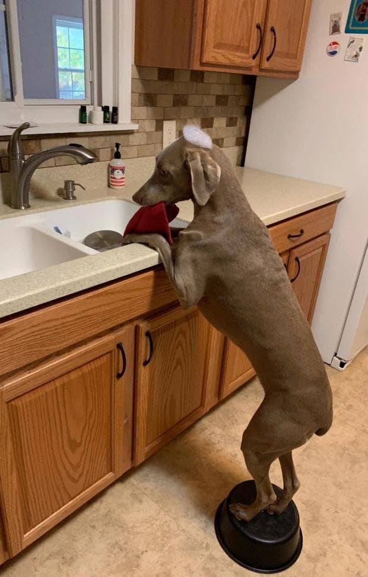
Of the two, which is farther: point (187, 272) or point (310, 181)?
point (310, 181)

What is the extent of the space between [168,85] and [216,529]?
1.72 metres

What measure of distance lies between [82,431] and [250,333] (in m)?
0.55

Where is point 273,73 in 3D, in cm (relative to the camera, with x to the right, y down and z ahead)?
(39, -94, 196)

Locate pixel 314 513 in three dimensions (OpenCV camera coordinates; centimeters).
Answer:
(46, 80, 159)

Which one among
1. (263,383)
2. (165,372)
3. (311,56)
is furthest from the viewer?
(311,56)

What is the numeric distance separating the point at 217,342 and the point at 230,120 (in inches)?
48.1

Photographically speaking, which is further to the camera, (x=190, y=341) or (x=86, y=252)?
(x=190, y=341)

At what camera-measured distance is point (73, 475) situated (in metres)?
1.31

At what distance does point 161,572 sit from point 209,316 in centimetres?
80

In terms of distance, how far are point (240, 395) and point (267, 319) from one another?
1.08 meters

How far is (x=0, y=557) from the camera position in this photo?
47.5 inches

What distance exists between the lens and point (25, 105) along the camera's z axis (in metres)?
1.60

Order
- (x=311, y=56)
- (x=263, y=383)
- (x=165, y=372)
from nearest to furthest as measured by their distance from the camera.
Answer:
(x=263, y=383), (x=165, y=372), (x=311, y=56)

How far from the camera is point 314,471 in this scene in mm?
1764

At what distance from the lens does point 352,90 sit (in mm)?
1946

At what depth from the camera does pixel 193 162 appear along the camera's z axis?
1.03 m

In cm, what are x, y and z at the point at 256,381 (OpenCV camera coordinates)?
(37, 47, 227)

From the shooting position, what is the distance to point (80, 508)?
1532mm

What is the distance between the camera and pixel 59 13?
7.15ft

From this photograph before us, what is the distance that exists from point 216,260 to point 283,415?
44 centimetres

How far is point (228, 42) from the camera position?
1675mm
